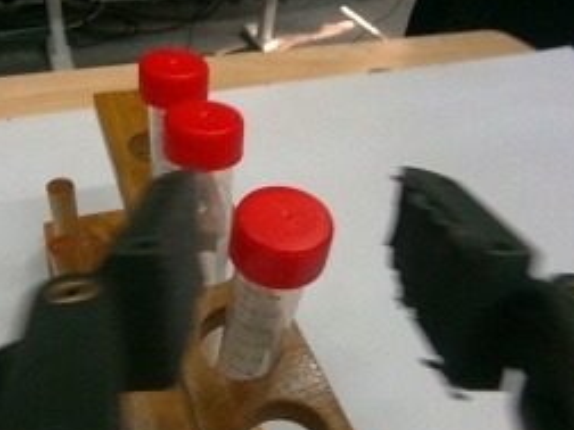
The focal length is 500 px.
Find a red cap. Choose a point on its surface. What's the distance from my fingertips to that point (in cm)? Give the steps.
Where the fingertips would meet: pixel (295, 224), depth ~ 11.4 cm
Red cap: pixel (281, 240), depth ~ 9.4 cm
Forward = object depth - fingertip depth = 9.4 - 11.4 = -2.0 cm
Right of the fingertips ~ -0.4 cm
Down from the fingertips ~ 0.2 cm
Straight-line distance = sqrt(forward**2 + right**2 + down**2) = sqrt((-2.0)**2 + (-0.4)**2 + 0.2**2) = 2.0 cm
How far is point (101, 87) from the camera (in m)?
0.420
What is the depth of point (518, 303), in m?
0.072
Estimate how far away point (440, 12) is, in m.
1.471
